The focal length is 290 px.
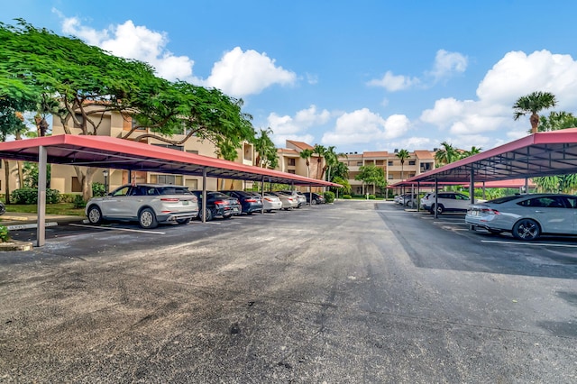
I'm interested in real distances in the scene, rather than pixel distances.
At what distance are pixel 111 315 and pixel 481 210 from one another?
10.9m

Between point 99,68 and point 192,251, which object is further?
point 99,68

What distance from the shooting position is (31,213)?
17219 mm

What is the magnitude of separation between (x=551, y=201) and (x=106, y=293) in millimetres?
12137

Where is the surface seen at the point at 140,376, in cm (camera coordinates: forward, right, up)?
(237, -121, -151)

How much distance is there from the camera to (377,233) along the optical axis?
1073 cm

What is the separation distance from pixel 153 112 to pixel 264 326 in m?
16.7

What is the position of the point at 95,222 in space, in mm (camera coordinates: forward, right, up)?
(12016, -7999, -1249)

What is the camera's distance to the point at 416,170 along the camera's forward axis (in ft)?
217

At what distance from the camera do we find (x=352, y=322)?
3406 mm

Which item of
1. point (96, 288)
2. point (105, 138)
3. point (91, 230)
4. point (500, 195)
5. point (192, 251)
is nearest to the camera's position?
point (96, 288)

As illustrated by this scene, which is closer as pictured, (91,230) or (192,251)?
(192,251)

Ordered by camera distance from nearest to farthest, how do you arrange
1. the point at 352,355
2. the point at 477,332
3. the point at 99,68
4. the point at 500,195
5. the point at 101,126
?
the point at 352,355, the point at 477,332, the point at 99,68, the point at 101,126, the point at 500,195

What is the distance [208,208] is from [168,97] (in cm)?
630

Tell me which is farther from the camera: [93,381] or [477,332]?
[477,332]

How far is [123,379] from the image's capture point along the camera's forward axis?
7.69ft

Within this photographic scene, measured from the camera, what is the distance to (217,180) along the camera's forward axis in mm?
34281

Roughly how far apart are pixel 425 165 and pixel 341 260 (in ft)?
223

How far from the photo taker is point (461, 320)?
11.5ft

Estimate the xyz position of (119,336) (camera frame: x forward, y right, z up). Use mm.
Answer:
(2998, -1745, -1493)

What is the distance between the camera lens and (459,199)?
70.5 ft

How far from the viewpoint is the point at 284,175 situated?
2191 centimetres

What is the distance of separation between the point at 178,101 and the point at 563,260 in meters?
16.5
